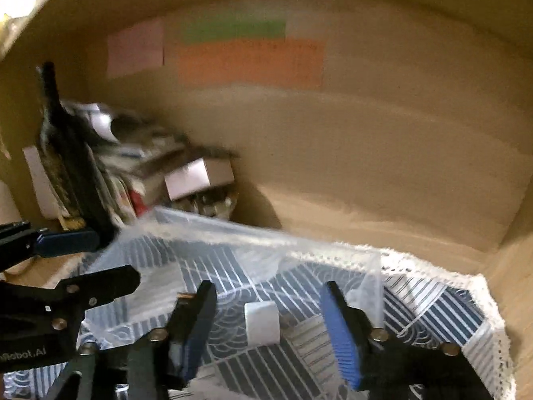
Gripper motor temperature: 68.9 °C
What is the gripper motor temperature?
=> The gripper motor temperature is 68.9 °C.
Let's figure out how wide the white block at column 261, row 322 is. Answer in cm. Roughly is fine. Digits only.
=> 3
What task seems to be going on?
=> The gripper seems to be reaching to pick up a small white block.
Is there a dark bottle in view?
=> Yes, a dark bottle stands on the left.
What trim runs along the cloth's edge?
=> White, lacy, scalloped trim.
